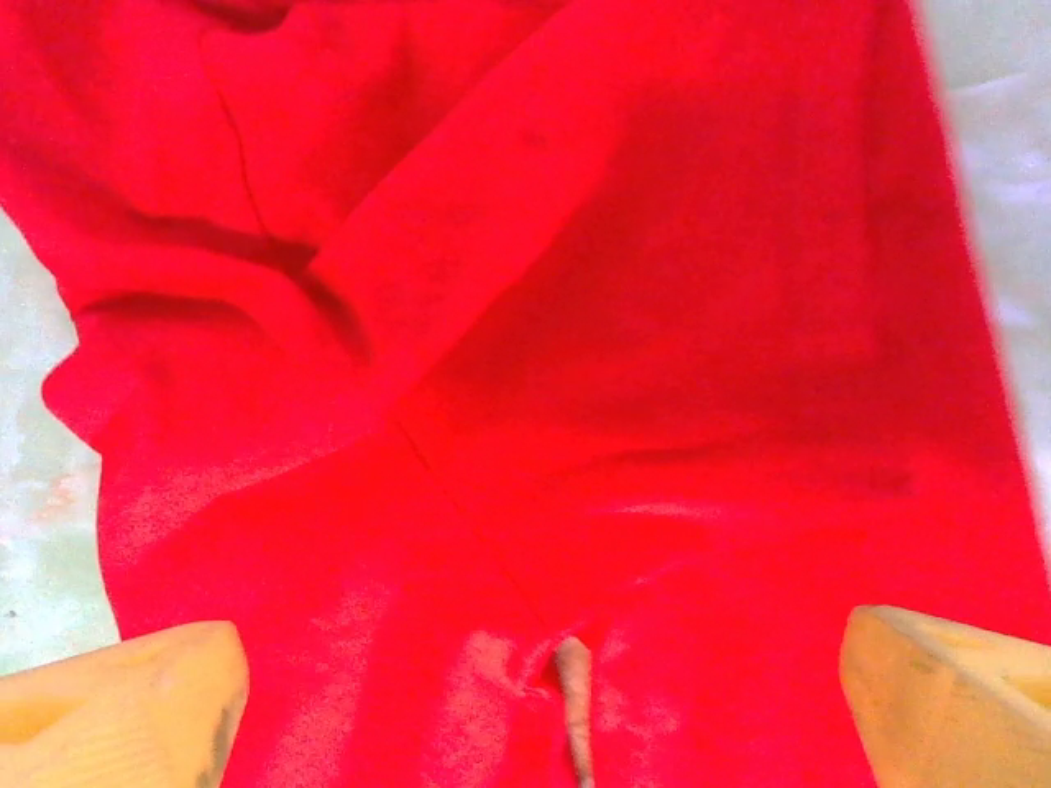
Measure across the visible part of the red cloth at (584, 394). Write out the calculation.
Actual size ≈ 23.7 cm
Edges: (46, 394), (1002, 394)
Size in the image = 1002 − 46 = 956 px
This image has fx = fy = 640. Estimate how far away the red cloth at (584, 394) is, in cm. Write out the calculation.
Distance = focal length × actual size ÷ size in the image = 640 × 23.7 ÷ 956 = 15.9 cm
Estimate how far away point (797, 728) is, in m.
0.161
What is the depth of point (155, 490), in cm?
15.2
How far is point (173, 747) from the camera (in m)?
0.078
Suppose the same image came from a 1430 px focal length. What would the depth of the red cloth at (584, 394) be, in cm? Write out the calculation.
Distance = focal length × actual size ÷ size in the image = 1430 × 23.7 ÷ 956 = 35.5 cm
